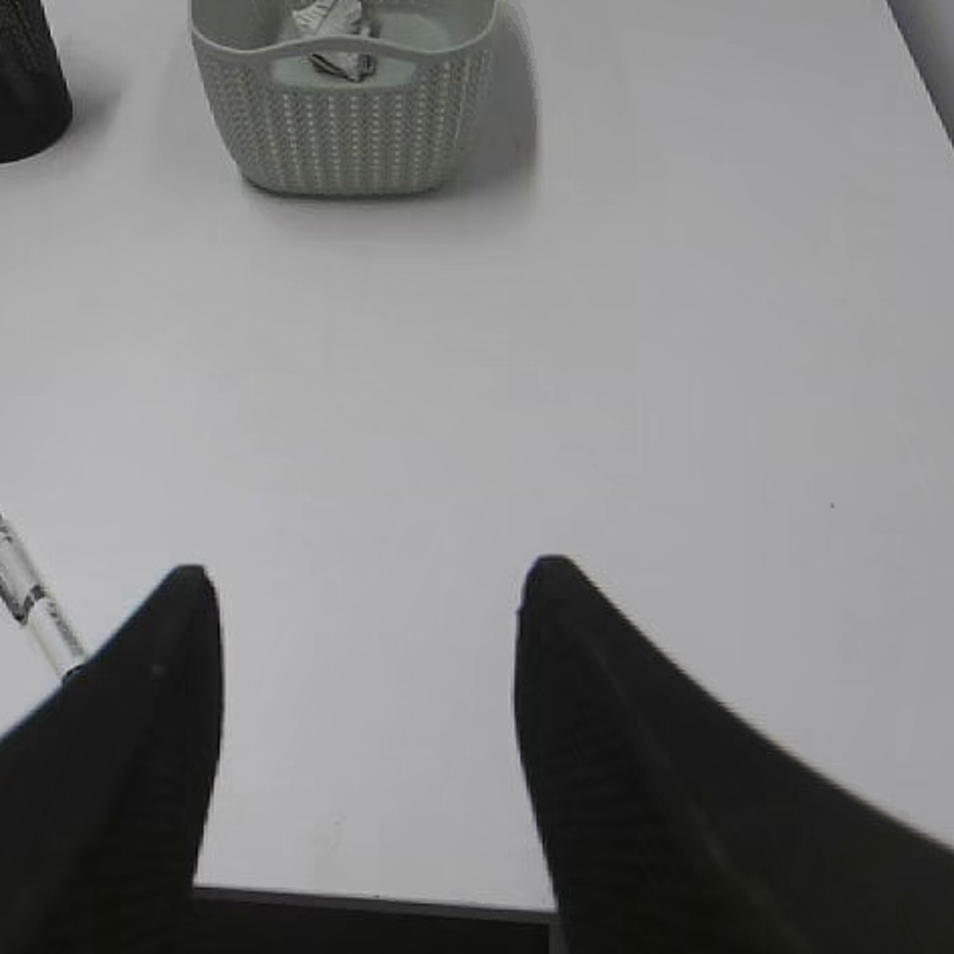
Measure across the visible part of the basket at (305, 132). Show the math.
Physical span ≈ 13.5 cm
Opposite edges: (206, 90), (487, 90)
Span in the image = 487 - 206 = 281 px
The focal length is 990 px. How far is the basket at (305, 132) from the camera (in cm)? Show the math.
Distance from the camera = focal length · physical span / span in the image = 990 · 13.5 / 281 = 47.6 cm
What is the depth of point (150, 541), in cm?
39.3
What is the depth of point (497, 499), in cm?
40.3
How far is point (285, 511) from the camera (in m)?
0.401
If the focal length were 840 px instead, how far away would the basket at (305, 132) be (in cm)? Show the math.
Distance from the camera = focal length · physical span / span in the image = 840 · 13.5 / 281 = 40.4 cm
